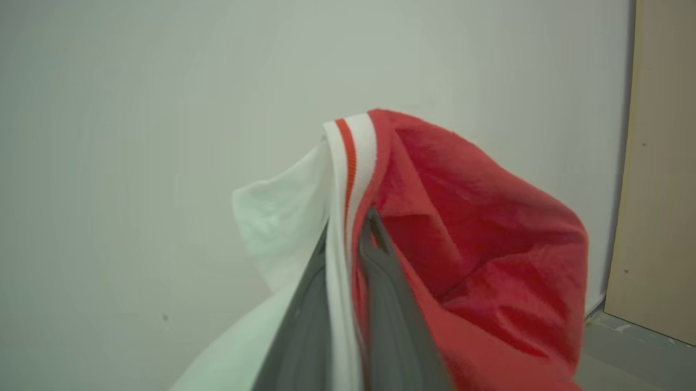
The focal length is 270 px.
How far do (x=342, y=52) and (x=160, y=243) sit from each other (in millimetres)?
357

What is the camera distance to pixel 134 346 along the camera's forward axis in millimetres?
307

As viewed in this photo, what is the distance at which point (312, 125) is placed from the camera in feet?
1.256

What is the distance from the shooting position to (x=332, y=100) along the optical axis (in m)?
0.387

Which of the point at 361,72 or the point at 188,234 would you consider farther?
the point at 361,72

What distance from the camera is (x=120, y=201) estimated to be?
0.289 metres

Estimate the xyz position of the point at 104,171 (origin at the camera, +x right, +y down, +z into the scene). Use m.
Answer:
(-0.270, -0.039, 0.279)

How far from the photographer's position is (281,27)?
342 millimetres

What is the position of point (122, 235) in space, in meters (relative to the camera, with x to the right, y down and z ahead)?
(-0.260, 0.034, 0.293)

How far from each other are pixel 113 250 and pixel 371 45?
44.2 cm

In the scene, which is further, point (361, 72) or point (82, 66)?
point (361, 72)

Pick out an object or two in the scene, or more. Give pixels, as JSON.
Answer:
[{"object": "wooden panel", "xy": [658, 163]}, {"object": "garment", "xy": [478, 261]}]

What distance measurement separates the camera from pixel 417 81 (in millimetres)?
446

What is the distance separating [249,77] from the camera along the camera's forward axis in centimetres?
33.7

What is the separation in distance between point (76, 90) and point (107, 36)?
0.066m

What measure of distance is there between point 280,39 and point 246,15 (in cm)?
4.8

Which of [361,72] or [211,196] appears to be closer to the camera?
[211,196]

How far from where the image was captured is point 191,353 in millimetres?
340
